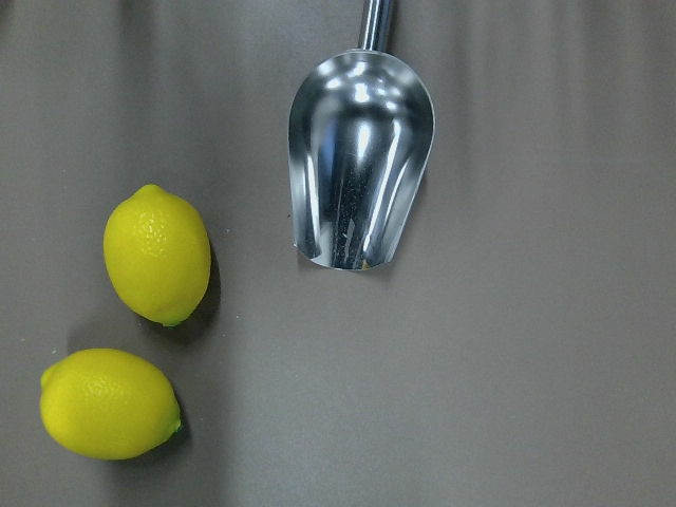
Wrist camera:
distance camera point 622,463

37.8 cm.

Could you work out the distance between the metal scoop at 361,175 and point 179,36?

17.2 cm.

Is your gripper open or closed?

I can't tell, because my gripper isn't visible in this view.

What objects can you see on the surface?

Two lemons and a metal scoop

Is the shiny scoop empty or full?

Empty

